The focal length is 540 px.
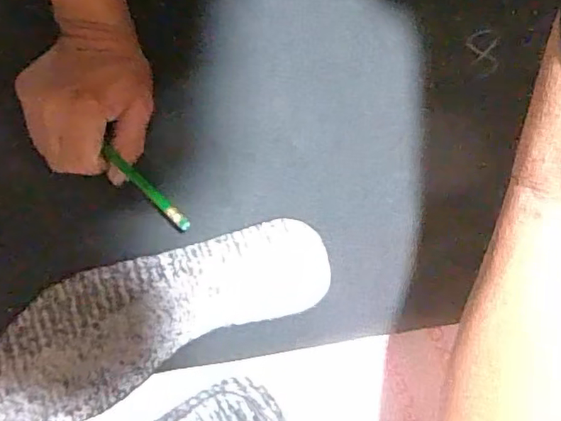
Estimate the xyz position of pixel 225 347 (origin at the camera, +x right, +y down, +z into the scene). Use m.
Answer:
(-0.036, 0.095, 0.407)

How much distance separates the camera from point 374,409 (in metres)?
0.405

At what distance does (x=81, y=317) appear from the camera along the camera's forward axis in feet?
1.366

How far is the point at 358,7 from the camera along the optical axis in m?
0.444

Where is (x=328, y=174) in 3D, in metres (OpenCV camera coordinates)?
(0.039, -0.030, 0.422)

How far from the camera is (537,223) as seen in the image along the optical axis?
0.715 feet

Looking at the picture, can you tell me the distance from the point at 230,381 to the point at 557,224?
0.896ft

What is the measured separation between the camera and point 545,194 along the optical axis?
0.215 metres

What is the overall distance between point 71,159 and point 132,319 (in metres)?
0.123

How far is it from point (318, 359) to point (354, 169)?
0.475 ft

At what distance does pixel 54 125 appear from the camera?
40.4 centimetres

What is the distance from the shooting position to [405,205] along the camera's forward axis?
1.322ft

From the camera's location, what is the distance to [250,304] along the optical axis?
411mm

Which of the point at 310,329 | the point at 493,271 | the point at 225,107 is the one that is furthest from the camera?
the point at 225,107

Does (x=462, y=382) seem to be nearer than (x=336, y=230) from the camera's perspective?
Yes

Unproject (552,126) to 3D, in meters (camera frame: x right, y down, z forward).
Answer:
(0.108, -0.033, 0.201)

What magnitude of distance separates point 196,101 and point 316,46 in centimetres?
11.0

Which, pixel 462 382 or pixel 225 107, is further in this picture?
pixel 225 107

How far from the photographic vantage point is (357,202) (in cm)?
41.2

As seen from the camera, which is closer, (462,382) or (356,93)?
(462,382)

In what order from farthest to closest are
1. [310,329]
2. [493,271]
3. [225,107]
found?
[225,107]
[310,329]
[493,271]

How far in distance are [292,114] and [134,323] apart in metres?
0.195

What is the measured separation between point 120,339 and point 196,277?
0.065m
